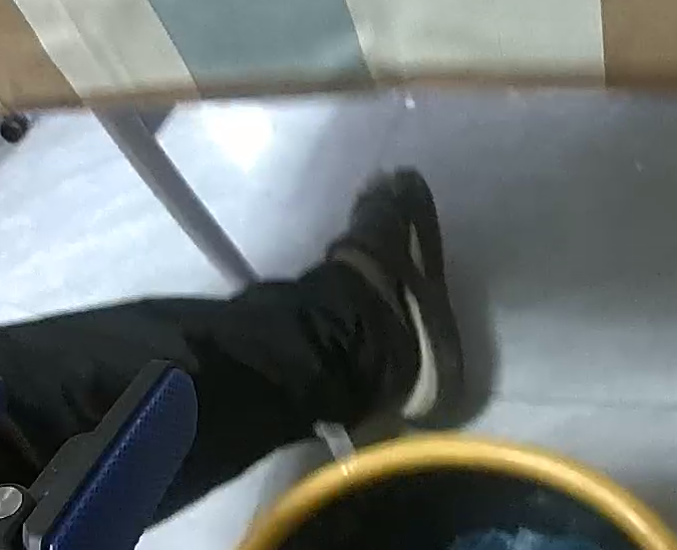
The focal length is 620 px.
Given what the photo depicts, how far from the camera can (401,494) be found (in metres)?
0.32

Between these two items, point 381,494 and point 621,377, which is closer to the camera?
point 381,494

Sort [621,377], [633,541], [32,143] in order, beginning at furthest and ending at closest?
[32,143], [621,377], [633,541]

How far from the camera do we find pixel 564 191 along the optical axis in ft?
2.12

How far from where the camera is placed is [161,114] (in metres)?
0.50

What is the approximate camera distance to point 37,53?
204mm

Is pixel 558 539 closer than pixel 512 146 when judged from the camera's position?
Yes

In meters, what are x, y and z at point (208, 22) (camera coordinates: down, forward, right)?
(-0.070, 0.164, -0.040)

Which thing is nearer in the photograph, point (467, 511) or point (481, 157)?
point (467, 511)

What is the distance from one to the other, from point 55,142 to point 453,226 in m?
0.93

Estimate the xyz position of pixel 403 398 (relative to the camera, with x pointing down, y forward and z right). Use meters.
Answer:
(0.107, 0.527, 0.054)

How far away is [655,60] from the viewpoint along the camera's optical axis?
0.12m

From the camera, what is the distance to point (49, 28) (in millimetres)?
190

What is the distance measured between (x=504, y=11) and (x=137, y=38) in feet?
0.38

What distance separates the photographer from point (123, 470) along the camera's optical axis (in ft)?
0.30

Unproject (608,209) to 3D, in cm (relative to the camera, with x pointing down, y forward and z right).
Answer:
(-6.6, 61.1, 28.6)

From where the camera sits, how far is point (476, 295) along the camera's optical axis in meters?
0.62

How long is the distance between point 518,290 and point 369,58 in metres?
0.48

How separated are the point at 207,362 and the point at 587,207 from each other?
0.44 metres

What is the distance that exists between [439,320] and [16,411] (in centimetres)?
35.7

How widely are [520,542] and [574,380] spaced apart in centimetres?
21.8

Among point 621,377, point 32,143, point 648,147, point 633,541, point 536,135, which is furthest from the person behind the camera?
point 32,143

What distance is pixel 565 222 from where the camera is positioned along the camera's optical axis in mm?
624
